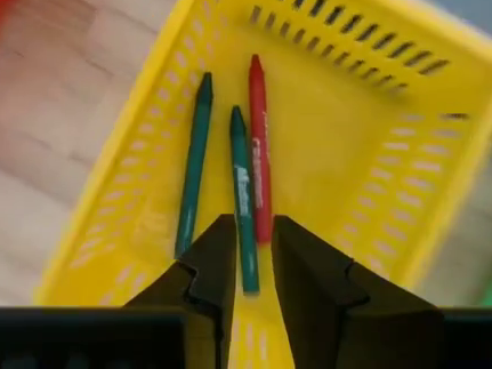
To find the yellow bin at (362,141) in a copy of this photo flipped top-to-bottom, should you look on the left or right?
Right
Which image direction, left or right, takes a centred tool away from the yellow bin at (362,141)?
Left
